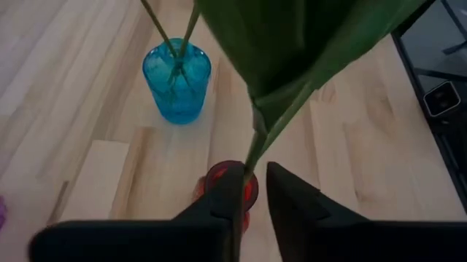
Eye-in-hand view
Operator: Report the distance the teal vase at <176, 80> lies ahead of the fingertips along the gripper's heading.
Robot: It's 15.0 cm.
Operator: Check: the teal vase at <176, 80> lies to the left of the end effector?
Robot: yes
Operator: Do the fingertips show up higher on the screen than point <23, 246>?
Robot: Yes.
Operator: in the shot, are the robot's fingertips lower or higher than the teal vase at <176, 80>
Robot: In the shot, the robot's fingertips appear lower than the teal vase at <176, 80>.
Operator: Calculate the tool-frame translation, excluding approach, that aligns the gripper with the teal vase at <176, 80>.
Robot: It's 7.0 cm to the left and 2.4 cm up in the gripper's frame.
